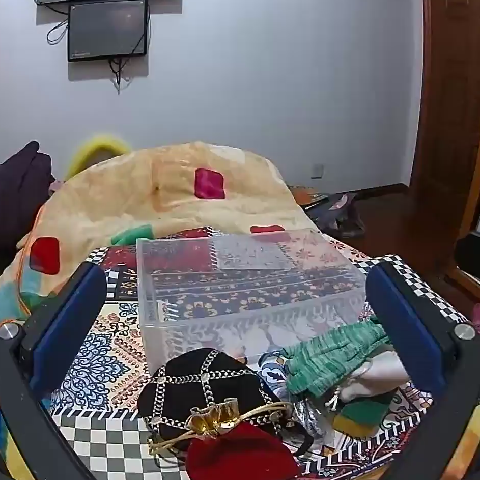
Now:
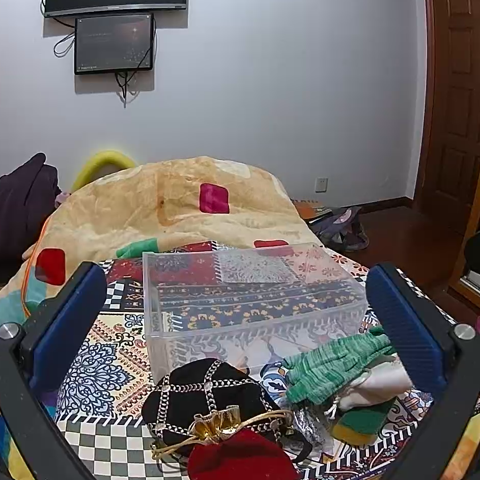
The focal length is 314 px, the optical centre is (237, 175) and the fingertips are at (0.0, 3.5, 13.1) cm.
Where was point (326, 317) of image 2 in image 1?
[325, 305]
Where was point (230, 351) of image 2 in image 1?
[228, 341]
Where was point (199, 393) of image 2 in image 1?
[196, 384]
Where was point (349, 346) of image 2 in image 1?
[350, 335]
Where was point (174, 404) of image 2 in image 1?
[170, 396]
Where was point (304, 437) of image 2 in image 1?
[305, 429]
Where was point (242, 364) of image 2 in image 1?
[239, 353]
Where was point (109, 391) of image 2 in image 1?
[104, 383]
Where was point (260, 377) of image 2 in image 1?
[259, 367]
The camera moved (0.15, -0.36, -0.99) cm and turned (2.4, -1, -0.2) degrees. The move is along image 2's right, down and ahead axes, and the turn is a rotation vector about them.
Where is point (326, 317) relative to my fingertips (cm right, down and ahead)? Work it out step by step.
In image 1: (325, 305)
Lens distortion: too large to triangulate
Depth by eye ≈ 30.2 cm
Right of the camera ≈ 9.5 cm
Down from the camera ≈ 15.2 cm
Offset = (right, down, depth) - fingertips = (9.5, 15.2, 30.2) - (0.0, 3.5, 13.1) = (9.5, 11.7, 17.1) cm
Would closing now pinch that exact spot? no
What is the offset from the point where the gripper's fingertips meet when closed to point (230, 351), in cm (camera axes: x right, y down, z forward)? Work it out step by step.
In image 1: (228, 341)
Lens distortion: too large to triangulate
Depth by eye ≈ 28.2 cm
Right of the camera ≈ -0.7 cm
Down from the camera ≈ 17.9 cm
Offset = (right, down, depth) - fingertips = (-0.7, 17.9, 28.2) - (0.0, 3.5, 13.1) = (-0.7, 14.4, 15.1) cm
Would closing now pinch that exact spot? no
